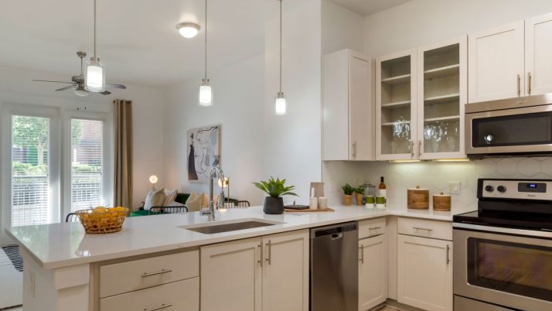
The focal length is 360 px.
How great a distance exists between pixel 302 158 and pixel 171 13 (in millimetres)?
2025

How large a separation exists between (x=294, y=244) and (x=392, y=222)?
1200mm

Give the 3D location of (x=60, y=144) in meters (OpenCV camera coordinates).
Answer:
(-3.70, -0.19, 5.86)

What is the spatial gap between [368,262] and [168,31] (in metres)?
3.30

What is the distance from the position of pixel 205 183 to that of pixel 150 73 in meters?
2.11

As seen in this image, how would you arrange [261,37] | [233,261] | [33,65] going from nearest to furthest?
[233,261] < [261,37] < [33,65]

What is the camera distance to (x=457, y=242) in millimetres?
2764

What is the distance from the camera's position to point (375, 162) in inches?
152

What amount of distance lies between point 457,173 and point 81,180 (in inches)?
226

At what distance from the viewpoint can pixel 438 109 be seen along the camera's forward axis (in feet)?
10.7

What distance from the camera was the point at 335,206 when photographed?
11.4 ft

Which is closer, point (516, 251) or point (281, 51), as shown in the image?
point (516, 251)

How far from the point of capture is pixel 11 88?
17.5ft

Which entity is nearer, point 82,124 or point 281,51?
point 281,51

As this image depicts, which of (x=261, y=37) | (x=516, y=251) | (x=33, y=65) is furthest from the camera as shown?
(x=33, y=65)

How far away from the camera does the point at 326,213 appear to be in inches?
115

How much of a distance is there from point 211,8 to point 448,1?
219 cm

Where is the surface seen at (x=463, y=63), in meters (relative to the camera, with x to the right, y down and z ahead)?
(1.49, -0.73, 3.08)

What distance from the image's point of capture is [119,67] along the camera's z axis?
5.61m

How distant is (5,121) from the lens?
5.27 meters

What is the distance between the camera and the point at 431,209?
339 cm

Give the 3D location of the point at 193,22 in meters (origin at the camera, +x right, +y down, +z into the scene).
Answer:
(-0.91, -1.46, 3.92)
